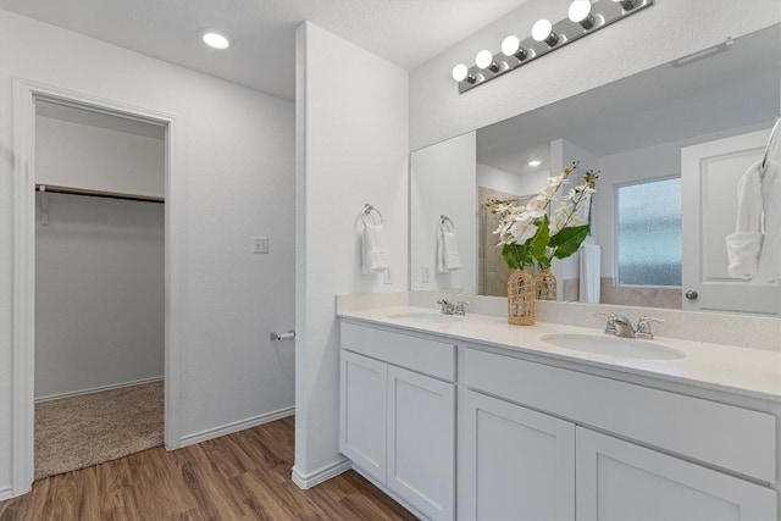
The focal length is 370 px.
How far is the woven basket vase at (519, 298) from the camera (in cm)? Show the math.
Opposite edges: (521, 270), (521, 326)
Real size ~ 24.5 cm
Size in the image = 326 - 270 = 56 px
Depth = focal length * real size / size in the image = 370 * 24.5 / 56 = 161.9 cm
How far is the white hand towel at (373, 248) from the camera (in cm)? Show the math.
Opposite edges: (373, 223), (375, 272)
Real size ~ 26.7 cm
Size in the image = sqrt((375 - 373)**2 + (272 - 223)**2) = 49 px
Depth = focal length * real size / size in the image = 370 * 26.7 / 49 = 201.6 cm
